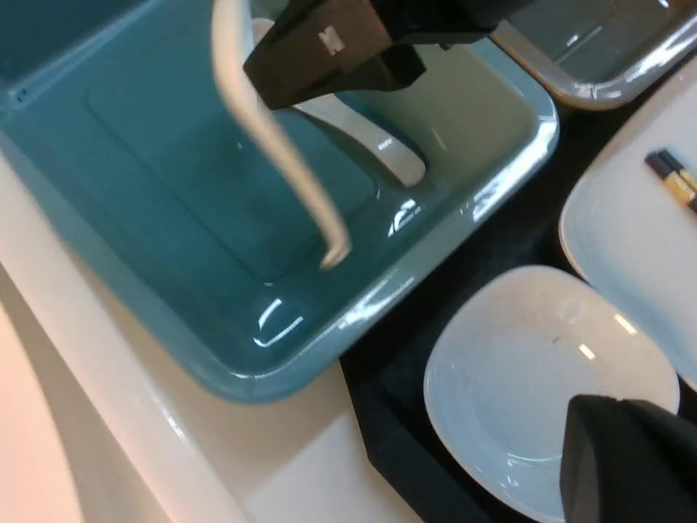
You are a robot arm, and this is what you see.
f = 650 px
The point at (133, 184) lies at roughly 396 millimeters from the camera.
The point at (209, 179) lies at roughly 400 millimeters from the camera.
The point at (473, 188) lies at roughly 323 millimeters from the camera.
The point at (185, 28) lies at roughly 433 millimeters from the camera.
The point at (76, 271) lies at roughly 234 millimeters from the camera.
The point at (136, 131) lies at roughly 408 millimeters from the camera.
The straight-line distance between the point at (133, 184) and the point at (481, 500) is 266 millimeters.
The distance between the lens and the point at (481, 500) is 333 millimeters.
